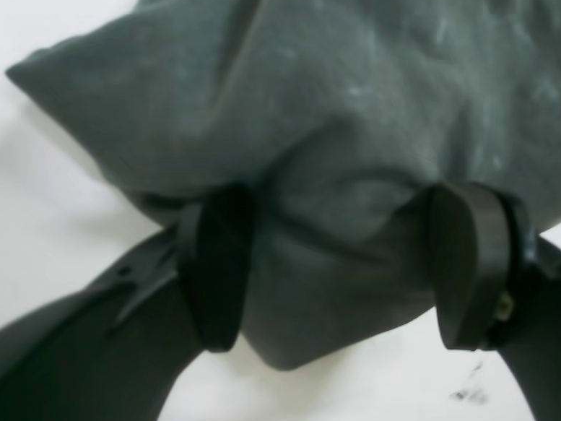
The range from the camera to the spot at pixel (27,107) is 0.142 m.
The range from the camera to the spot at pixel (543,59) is 0.107 m.
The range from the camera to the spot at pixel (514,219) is 0.072 m.
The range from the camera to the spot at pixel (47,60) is 0.114 m.
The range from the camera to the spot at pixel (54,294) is 0.146 m.
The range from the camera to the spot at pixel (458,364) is 0.135 m.
